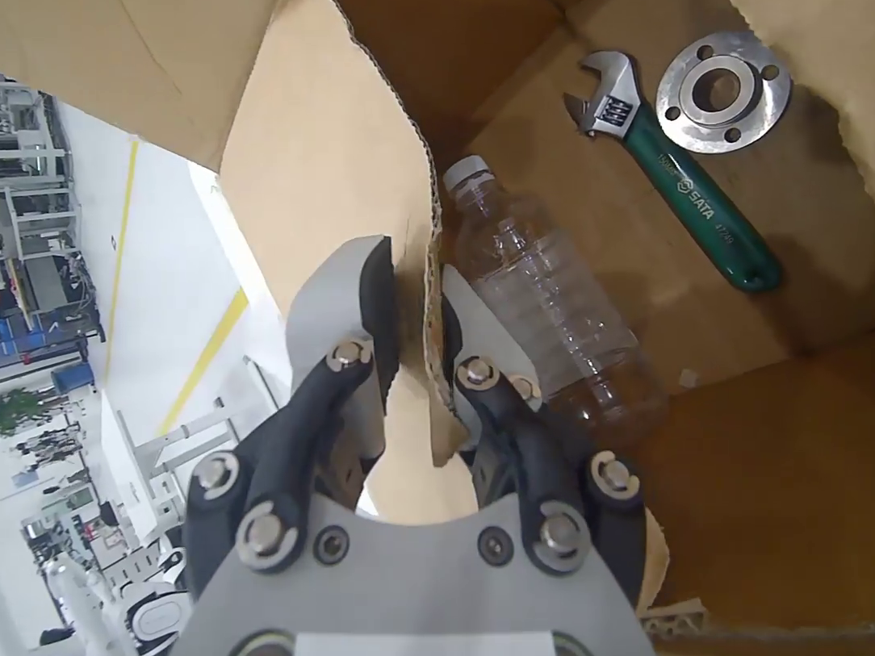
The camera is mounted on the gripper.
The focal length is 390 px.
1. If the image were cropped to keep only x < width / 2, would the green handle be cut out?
yes
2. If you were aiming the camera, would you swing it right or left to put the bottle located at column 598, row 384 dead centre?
right
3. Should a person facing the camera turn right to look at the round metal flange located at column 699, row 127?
no
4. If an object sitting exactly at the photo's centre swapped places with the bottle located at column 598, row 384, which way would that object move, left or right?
right
